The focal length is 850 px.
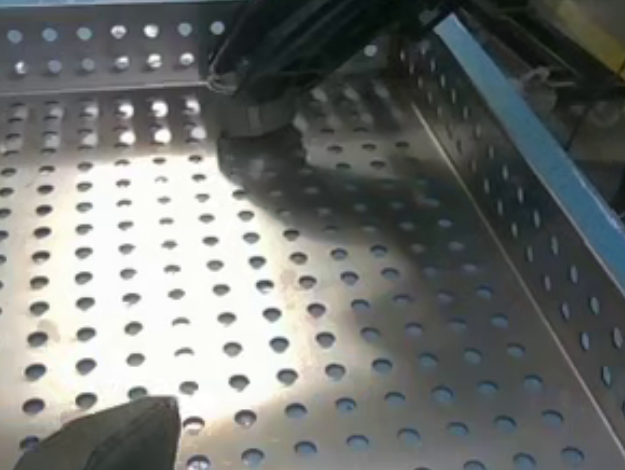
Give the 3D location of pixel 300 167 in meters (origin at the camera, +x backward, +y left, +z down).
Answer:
(-0.347, 0.005, -0.026)

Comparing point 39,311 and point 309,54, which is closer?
point 39,311

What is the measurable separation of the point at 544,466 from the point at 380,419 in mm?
47

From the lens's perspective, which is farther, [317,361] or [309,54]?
[309,54]

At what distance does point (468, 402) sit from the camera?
0.800ft

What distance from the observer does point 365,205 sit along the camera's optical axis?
32.8cm

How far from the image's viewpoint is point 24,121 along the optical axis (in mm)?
366

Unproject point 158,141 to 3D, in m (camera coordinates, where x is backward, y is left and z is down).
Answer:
(-0.360, 0.064, -0.038)

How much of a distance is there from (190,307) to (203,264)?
2.3 cm

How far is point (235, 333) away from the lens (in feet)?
0.88

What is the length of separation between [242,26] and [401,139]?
8.0cm

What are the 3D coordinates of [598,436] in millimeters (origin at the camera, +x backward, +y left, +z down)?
(-235, -82, 58)

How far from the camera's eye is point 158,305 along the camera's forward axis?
277mm

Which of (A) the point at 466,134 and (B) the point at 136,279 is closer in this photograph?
(B) the point at 136,279

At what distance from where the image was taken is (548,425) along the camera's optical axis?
9.34 inches

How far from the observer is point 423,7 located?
1.054 ft

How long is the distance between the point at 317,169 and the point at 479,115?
0.219 feet

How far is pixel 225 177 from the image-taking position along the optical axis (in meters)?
0.34

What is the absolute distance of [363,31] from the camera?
0.35 metres

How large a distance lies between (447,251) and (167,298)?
101 millimetres

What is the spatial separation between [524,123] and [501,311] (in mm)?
107
